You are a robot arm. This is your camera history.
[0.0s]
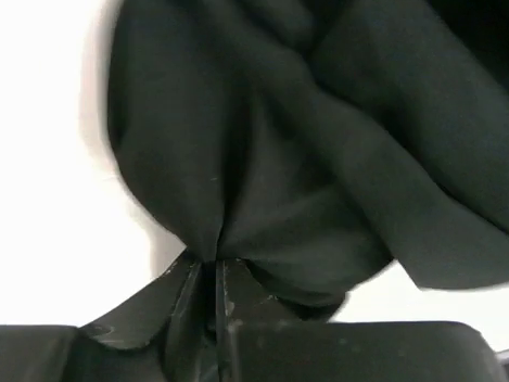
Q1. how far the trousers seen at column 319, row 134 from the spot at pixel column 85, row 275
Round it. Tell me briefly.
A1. Around 4 inches.

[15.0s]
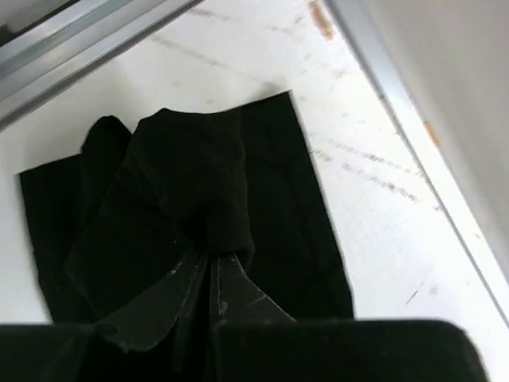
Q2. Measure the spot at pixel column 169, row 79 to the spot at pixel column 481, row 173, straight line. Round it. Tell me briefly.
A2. Around 10 inches, point to point.

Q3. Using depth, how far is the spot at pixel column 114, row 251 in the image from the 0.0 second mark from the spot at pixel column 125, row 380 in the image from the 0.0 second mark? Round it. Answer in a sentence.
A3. My estimate is 5 inches.

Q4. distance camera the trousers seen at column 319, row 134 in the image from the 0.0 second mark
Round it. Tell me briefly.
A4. 5 inches from the camera.

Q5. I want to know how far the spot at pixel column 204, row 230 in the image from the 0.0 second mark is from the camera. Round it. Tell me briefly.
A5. About 5 inches from the camera.

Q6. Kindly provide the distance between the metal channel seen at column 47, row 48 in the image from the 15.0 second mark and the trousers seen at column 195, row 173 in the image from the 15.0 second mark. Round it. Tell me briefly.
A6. About 9 inches, straight-line.

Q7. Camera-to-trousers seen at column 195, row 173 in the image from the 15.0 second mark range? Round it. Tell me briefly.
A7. Roughly 6 inches from the viewpoint.

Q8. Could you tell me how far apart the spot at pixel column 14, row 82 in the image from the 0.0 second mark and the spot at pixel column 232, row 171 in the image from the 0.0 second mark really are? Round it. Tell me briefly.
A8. Approximately 3 inches.

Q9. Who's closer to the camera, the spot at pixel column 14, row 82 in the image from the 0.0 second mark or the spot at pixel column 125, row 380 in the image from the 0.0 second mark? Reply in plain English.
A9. The spot at pixel column 125, row 380 in the image from the 0.0 second mark.

